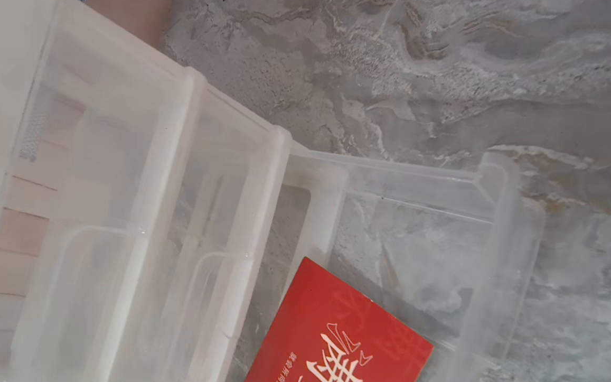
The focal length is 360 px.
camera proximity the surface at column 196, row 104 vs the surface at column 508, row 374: The surface at column 196, row 104.
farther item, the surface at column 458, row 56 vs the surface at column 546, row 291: The surface at column 458, row 56.
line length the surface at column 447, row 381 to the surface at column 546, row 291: 62 millimeters.
